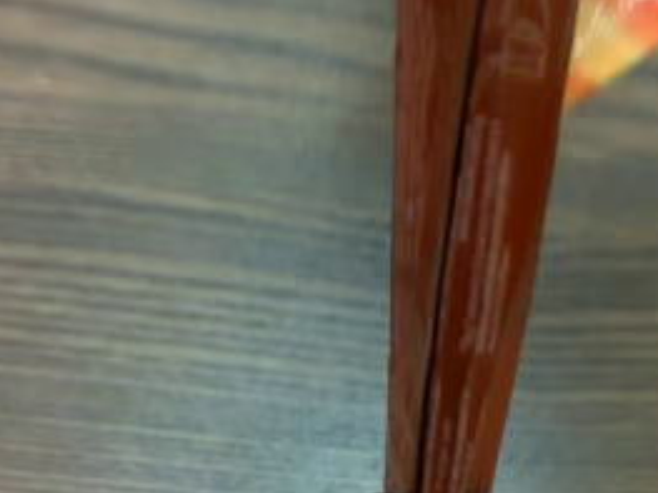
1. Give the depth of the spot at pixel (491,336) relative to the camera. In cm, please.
roughly 8.4cm
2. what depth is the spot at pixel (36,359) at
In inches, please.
roughly 7.9in
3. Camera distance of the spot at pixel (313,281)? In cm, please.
roughly 18.6cm
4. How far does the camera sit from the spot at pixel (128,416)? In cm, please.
roughly 20.5cm
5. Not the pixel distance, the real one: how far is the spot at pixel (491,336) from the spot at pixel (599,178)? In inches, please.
roughly 3.8in
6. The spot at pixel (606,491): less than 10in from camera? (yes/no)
yes
